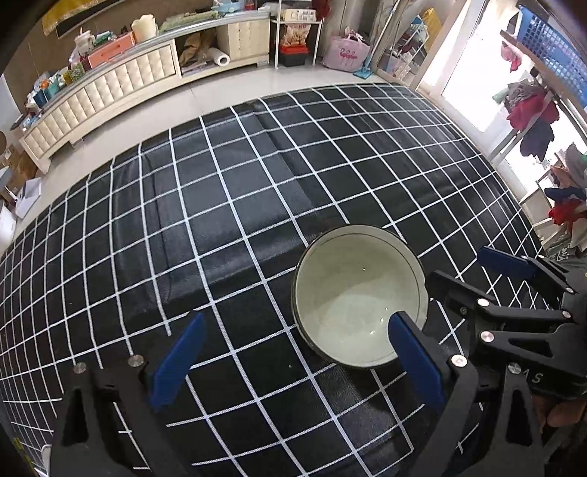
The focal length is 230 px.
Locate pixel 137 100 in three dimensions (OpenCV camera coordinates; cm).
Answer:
(-87.2, -78.2, 88.5)

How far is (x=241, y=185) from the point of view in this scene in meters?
0.230

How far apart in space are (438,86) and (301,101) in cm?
151.8

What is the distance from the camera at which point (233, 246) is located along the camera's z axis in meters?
0.201

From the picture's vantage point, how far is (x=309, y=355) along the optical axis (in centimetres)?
16.6

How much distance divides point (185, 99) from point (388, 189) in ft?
3.985

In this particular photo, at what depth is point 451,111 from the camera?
3.644 feet

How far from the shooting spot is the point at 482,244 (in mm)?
227

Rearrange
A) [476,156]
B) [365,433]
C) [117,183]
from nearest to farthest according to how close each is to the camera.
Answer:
[365,433] → [117,183] → [476,156]

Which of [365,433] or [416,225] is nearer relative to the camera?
[365,433]

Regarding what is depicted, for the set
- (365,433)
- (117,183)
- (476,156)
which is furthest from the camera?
(476,156)

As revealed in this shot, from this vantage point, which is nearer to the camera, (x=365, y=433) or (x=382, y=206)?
(x=365, y=433)

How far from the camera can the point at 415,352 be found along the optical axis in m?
0.075

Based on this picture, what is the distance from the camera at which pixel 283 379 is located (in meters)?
0.156

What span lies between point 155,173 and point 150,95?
3.893 ft

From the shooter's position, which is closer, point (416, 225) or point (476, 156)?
point (416, 225)

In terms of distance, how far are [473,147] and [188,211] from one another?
1.644 feet

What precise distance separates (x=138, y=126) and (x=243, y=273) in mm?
1176

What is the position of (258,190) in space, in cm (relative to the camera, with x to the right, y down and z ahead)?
(-3.6, -4.9, 22.9)

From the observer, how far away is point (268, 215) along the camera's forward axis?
0.217 metres

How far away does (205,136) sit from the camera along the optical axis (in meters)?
0.262

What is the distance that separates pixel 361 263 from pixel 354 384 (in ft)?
0.335

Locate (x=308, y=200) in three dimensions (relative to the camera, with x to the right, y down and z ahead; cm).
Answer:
(1.5, -3.9, 22.9)
